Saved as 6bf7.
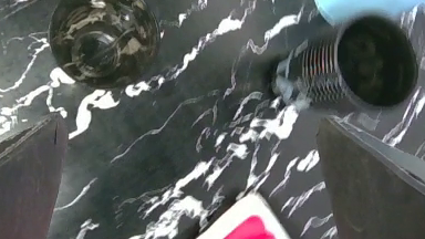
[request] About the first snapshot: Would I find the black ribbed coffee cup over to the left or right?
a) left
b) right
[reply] b
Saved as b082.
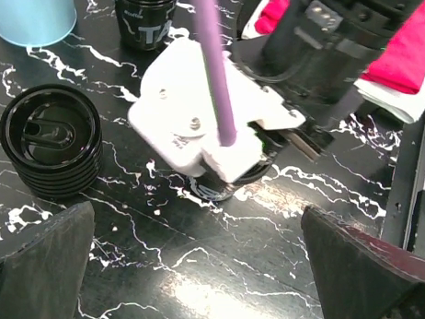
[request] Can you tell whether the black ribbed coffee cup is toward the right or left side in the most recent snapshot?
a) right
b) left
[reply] b
